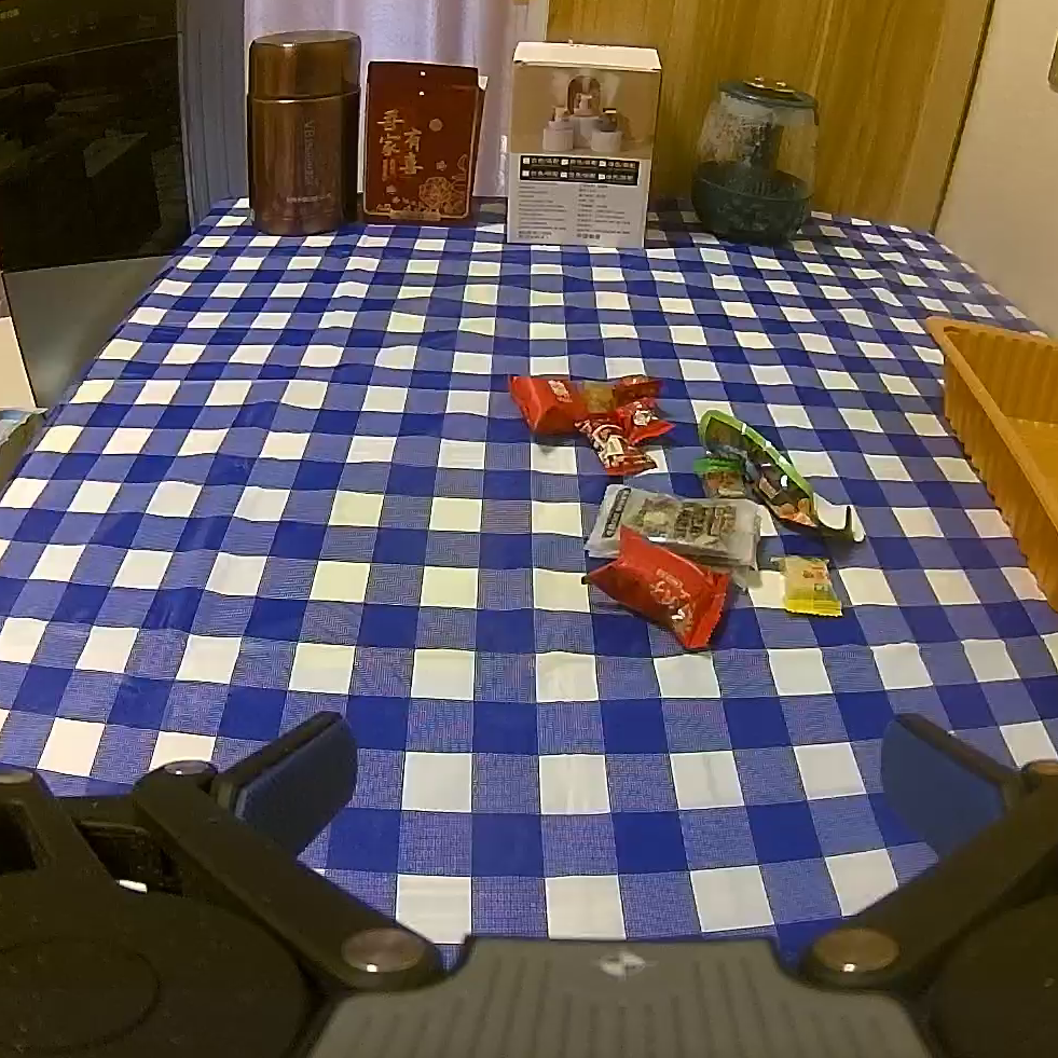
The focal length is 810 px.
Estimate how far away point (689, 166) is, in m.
0.82
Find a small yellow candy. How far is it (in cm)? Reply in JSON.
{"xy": [812, 586], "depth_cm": 39.8}
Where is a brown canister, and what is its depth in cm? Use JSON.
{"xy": [302, 129], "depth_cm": 63.6}
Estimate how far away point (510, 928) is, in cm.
25.6
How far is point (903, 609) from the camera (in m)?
0.40
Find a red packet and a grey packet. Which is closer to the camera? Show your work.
Red packet: pixel (663, 591), depth ≈ 36.7 cm
Grey packet: pixel (678, 526), depth ≈ 40.8 cm
Compare the depths: 36.7 < 40.8
Closer: red packet
